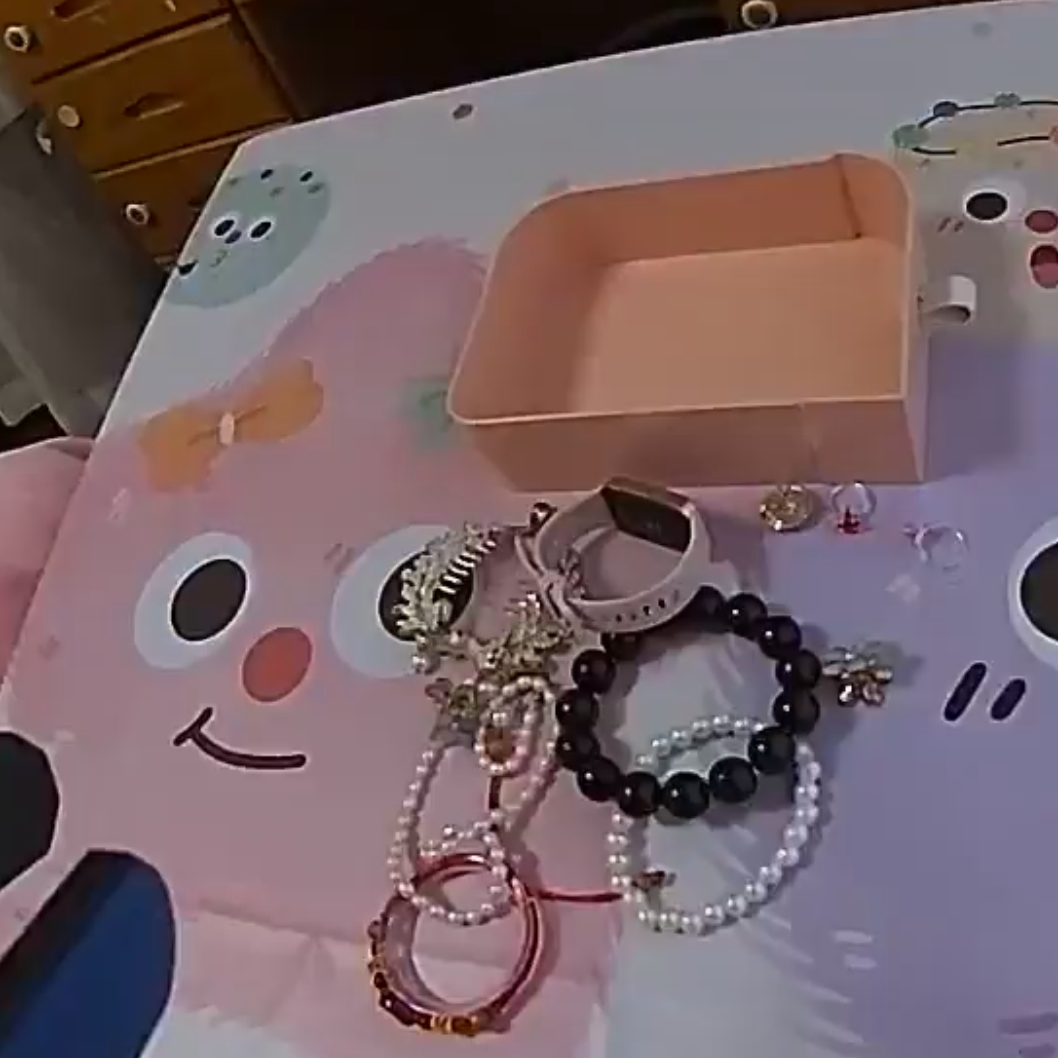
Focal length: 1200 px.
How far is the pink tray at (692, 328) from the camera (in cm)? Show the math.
True size ≈ 18.4 cm
Edge pixels: (470, 329), (916, 318)
Apparent size = √((916 − 470)² + (329 − 318)²) = 446 px
Distance from the camera = focal length × true size / apparent size = 1200 × 18.4 / 446 = 49.5 cm
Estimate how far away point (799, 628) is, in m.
0.41
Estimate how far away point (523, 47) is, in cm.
155.0
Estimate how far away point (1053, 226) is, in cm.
48.3
